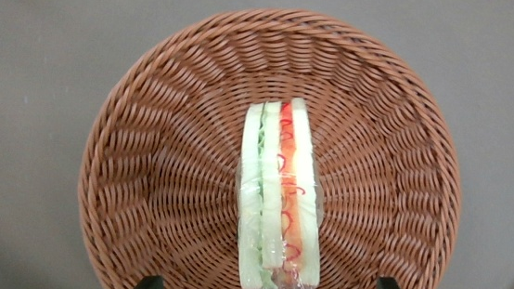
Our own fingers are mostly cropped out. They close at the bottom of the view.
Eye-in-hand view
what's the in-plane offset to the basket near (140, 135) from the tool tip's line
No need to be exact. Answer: left by 5 inches, then up by 2 inches
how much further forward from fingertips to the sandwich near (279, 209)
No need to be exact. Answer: 3 inches
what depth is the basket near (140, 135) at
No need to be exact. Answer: 11 inches
